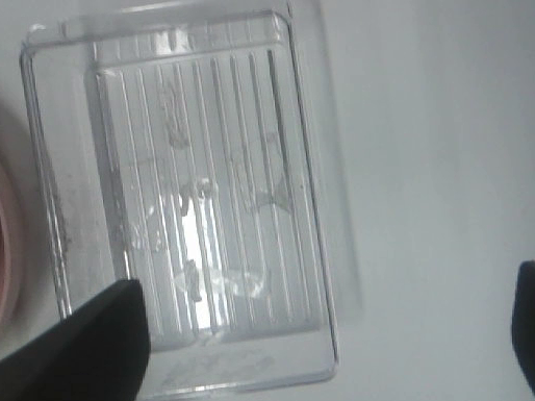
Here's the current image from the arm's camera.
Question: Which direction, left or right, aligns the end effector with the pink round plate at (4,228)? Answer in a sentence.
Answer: To bring the tool in line with the pink round plate, nudge it left.

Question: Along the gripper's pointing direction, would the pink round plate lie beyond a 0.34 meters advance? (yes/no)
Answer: no

